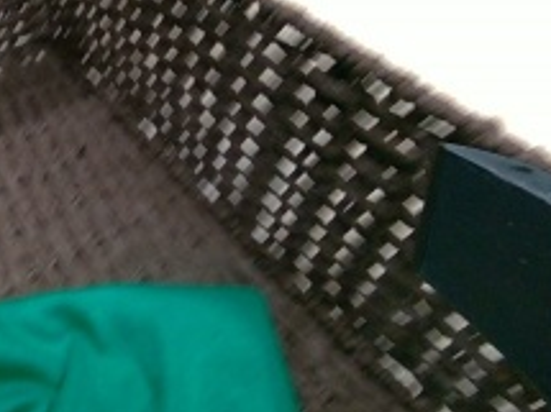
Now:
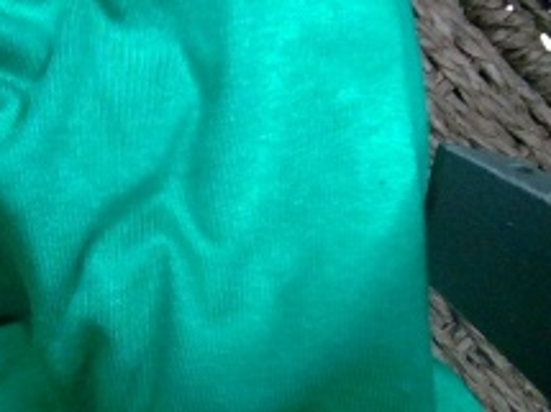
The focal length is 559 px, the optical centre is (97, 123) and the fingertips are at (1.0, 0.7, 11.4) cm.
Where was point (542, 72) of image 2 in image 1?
[387, 382]
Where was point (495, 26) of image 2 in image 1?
[351, 350]
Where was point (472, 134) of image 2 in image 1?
out of view
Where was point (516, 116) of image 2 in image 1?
out of view
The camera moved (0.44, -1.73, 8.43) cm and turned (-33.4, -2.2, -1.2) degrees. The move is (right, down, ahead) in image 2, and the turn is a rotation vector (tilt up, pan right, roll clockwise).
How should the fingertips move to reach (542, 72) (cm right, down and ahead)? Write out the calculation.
In image 1: (387, 382)
Lens distortion: small
Corrected for the turn = (387, 382) rotated by (33.4, 2.2, 1.2) degrees = (387, 46)
Shift in x = 387 − 542 = -155 px
Pixels from centre = 387 − 97 = 290 px
Depth = (focal length × move right − pixels from centre × move ahead) ÷ shift = (559 × 0.44 − 290 × 8.43) ÷ (-155) = (245.96 − 2444.7) ÷ (-155) = -2198.74 ÷ (-155) = 14.2 cm
Right of the camera ≈ 11.5 cm
Down from the camera ≈ -1.3 cm
Offset = (right, down, depth) − fingertips = (11.5, -1.3, 14.2) − (1.0, 0.7, 11.4) = (10.5, -2.0, 2.8) cm
Between the fingers? no
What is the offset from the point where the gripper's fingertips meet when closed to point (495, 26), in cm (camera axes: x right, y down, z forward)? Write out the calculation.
In image 1: (351, 350)
Lens distortion: small
Corrected for the turn = (351, 350) rotated by (33.4, 2.2, 1.2) degrees = (361, 17)
Shift in x = 361 − 495 = -134 px
Pixels from centre = 361 − 97 = 264 px
Depth = (focal length × move right − pixels from centre × move ahead) ÷ shift = (559 × 0.44 − 264 × 8.43) ÷ (-134) = (245.96 − 2225.52) ÷ (-134) = -1979.56 ÷ (-134) = 14.8 cm
Right of the camera ≈ 10.7 cm
Down from the camera ≈ -2.6 cm
Offset = (right, down, depth) − fingertips = (10.7, -2.6, 14.8) − (1.0, 0.7, 11.4) = (9.7, -3.3, 3.4) cm
Between the fingers? no
